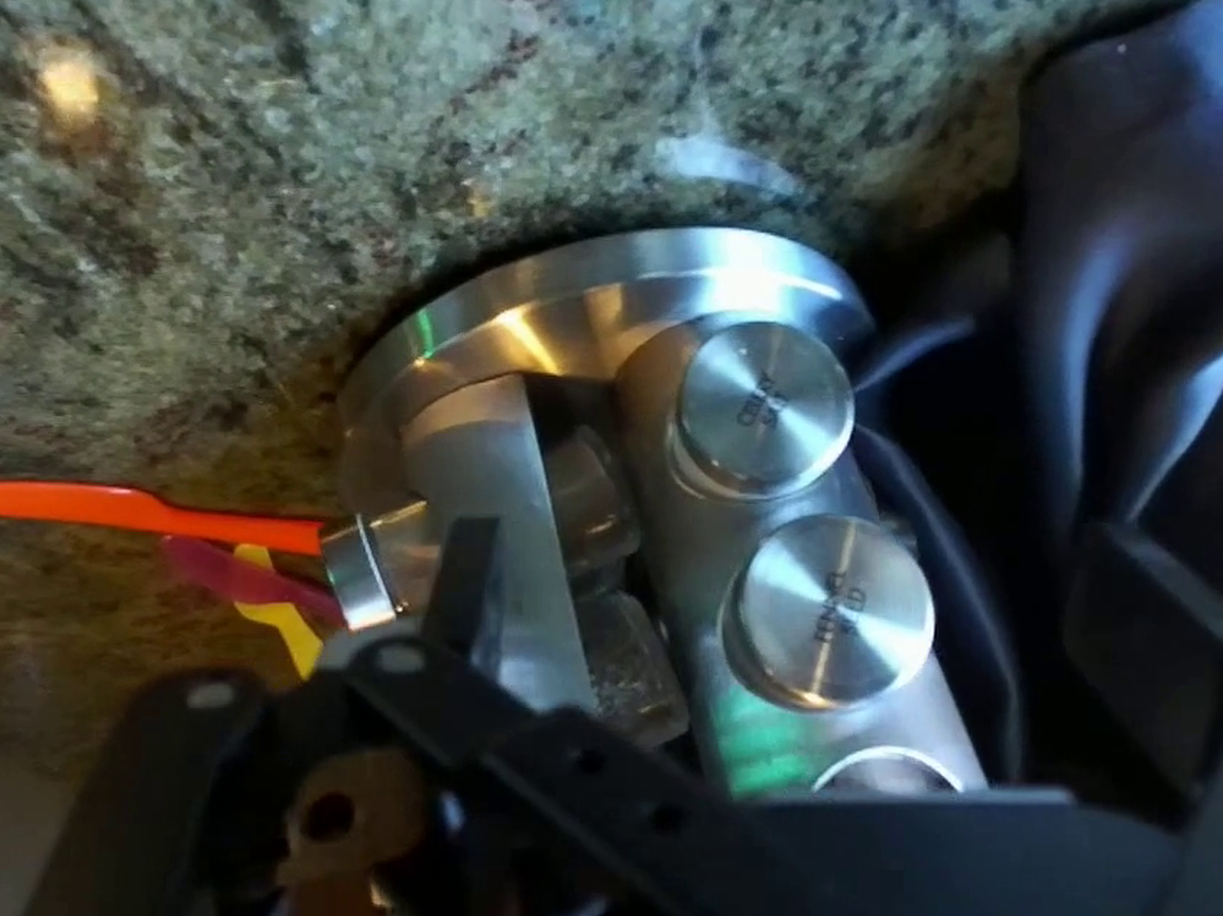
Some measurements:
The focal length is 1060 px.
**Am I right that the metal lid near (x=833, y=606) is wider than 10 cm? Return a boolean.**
False

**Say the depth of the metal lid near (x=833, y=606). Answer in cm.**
24.5 cm.

